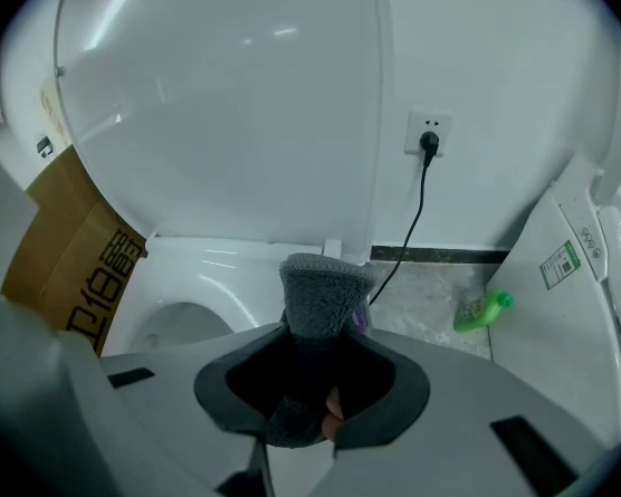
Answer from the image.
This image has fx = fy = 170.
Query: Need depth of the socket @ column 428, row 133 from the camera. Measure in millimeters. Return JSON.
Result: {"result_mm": 225}
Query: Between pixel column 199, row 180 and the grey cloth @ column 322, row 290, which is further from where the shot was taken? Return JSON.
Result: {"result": "pixel column 199, row 180"}
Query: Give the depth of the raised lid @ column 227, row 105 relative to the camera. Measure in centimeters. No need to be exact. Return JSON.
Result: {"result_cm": 7}
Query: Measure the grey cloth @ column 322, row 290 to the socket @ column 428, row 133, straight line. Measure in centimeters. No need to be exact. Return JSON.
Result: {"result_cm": 34}
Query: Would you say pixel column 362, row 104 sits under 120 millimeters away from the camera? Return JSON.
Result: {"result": true}
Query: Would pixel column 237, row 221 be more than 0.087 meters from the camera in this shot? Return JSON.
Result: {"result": true}
